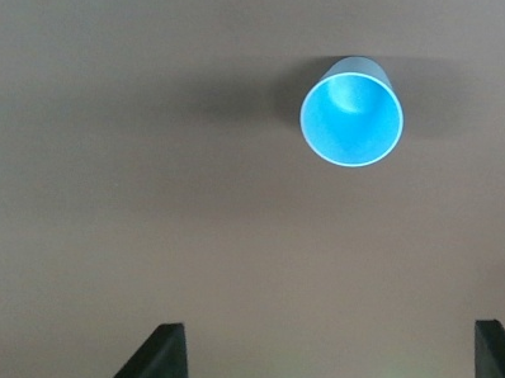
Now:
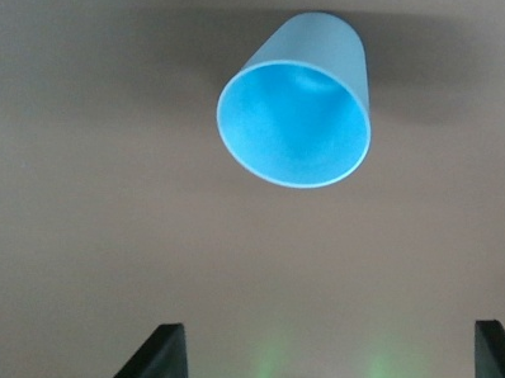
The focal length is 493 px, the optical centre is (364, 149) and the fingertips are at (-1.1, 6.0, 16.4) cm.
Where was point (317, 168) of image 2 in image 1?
[360, 155]
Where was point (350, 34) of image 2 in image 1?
[380, 69]
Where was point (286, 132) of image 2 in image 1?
[336, 136]
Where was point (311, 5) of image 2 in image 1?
[350, 52]
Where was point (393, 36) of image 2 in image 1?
[408, 73]
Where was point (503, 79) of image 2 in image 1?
[483, 102]
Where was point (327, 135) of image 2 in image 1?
[366, 136]
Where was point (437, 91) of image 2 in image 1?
[437, 113]
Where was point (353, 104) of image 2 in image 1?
[391, 106]
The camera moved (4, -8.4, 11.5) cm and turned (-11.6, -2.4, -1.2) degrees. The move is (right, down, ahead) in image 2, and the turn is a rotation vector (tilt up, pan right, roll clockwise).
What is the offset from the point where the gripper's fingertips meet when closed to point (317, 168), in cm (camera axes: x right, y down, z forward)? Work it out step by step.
Same point in image 1: (360, 155)
Lens distortion: small
With the camera's turn undone = (360, 155) rotated by (11.6, 2.4, 1.2) degrees = (382, 54)
Disparity in y = 54 - 168 = -114 px
Pixels from centre = 54 - 149 = -95 px
Depth = (focal length * move down - pixels from centre * move ahead) / disparity = (493 * (-8.4) - (-95) * 11.5) / (-114) = (-4141.2 - (-1092.5)) / (-114) = -3048.7 / (-114) = 26.7 cm
Right of the camera = (x - centre x) * depth / focal length = (317 - 364) * 26.7 / 493 = -2.5 cm
Down from the camera = (y - centre y) * depth / focal length = (168 - 149) * 26.7 / 493 = 1.0 cm
From the fingertips = (right, down, depth) - fingertips = (-2.5, 1.0, 26.7) - (-1.1, 6.0, 16.4) = (-1.4, -5.0, 10.3) cm
Between the fingers? no
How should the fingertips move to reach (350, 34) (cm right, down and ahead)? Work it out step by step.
Same point in image 1: (380, 69)
Lens distortion: small
With the camera's turn undone = (380, 69) rotated by (11.6, 2.4, 1.2) degrees = (405, -38)
Disparity in y = -38 - 34 = -72 px
Pixels from centre = -38 - 149 = -187 px
Depth = (focal length * move down - pixels from centre * move ahead) / disparity = (493 * (-8.4) - (-187) * 11.5) / (-72) = (-4141.2 - (-2150.5)) / (-72) = -1990.7 / (-72) = 27.6 cm
Right of the camera = (x - centre x) * depth / focal length = (350 - 364) * 27.6 / 493 = -0.8 cm
Down from the camera = (y - centre y) * depth / focal length = (34 - 149) * 27.6 / 493 = -6.4 cm
From the fingertips = (right, down, depth) - fingertips = (-0.8, -6.4, 27.6) - (-1.1, 6.0, 16.4) = (0.3, -12.4, 11.2) cm
Between the fingers? no
